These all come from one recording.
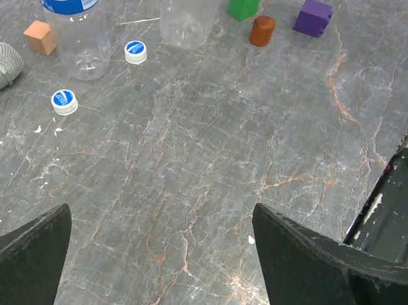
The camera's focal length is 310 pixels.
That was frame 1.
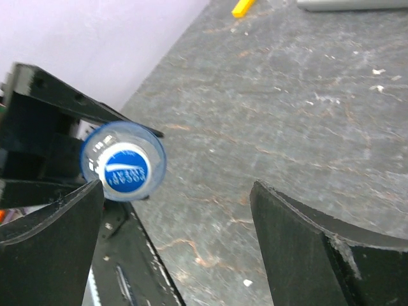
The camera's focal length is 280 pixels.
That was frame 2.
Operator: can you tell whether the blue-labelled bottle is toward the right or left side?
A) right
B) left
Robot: B)
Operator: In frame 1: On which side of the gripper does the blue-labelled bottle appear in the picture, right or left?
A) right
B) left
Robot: B)
